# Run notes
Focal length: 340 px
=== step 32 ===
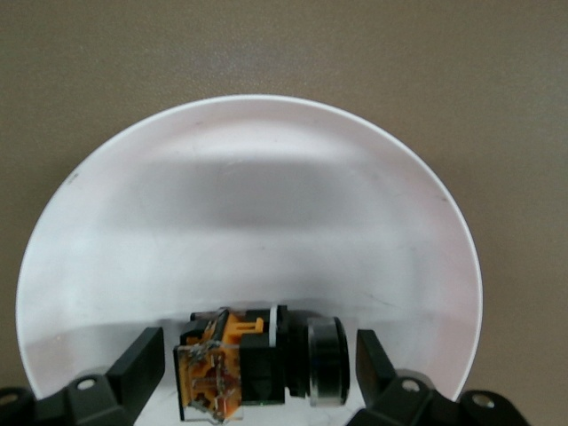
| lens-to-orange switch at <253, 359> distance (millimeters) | 130 |
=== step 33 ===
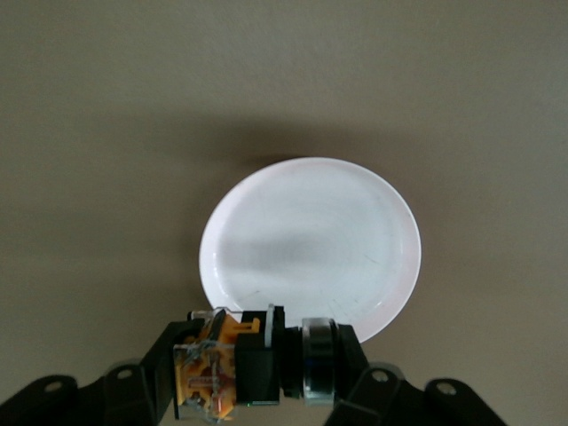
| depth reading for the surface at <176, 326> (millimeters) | 147 |
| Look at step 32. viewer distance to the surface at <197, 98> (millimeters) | 136 |
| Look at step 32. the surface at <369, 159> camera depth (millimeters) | 136 |
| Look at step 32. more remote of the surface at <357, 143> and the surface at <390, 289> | surface at <390, 289> |
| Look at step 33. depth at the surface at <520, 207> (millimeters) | 298 |
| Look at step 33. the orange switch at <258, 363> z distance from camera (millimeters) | 128 |
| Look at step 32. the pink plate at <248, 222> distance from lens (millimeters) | 146 |
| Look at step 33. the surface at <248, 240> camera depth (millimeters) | 295 |
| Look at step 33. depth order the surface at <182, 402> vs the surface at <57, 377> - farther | surface at <182, 402> |
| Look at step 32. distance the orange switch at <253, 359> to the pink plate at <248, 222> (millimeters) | 54 |
